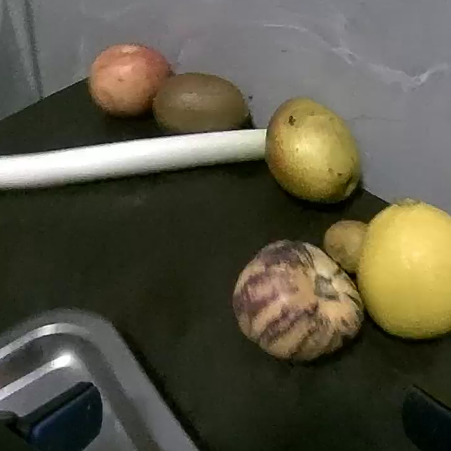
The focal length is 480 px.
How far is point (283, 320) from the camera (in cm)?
18.1
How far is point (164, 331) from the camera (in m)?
0.224
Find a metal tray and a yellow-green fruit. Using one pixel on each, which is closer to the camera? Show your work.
Metal tray: pixel (121, 360), depth ≈ 19.4 cm
Yellow-green fruit: pixel (312, 150), depth ≈ 24.6 cm
Compare the depths: 19.4 < 24.6
Closer to the camera: metal tray
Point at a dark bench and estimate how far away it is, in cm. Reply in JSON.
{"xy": [57, 277], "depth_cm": 24.6}
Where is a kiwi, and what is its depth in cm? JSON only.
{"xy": [202, 103], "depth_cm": 29.2}
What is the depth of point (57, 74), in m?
0.519
